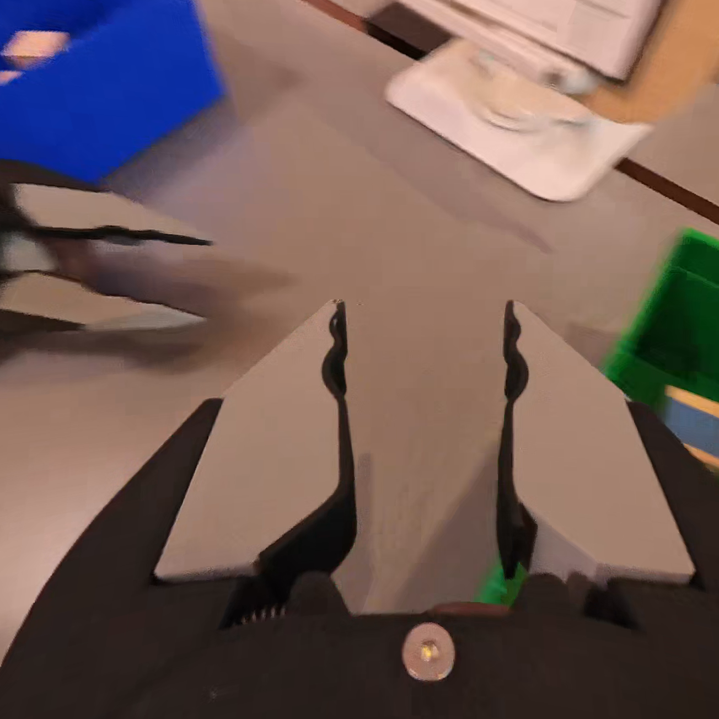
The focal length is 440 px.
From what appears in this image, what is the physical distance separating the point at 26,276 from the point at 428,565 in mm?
288

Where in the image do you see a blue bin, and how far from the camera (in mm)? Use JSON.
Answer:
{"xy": [69, 116], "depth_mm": 389}

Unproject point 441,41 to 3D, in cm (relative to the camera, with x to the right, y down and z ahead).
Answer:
(9.7, -35.8, 48.0)

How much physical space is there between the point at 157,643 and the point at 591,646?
0.168 feet

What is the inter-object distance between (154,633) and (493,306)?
1.030ft

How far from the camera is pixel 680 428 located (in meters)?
0.24

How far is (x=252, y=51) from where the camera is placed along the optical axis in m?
0.51

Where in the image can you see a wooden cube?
[35, 46]

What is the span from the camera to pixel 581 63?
0.25 m

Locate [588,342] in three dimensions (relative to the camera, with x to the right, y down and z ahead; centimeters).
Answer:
(17.5, -1.3, 31.0)

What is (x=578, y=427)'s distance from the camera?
0.08 meters

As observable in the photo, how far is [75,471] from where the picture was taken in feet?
1.08

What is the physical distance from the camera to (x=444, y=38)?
1.577 feet

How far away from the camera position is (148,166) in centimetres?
44.7

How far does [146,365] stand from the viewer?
357 millimetres
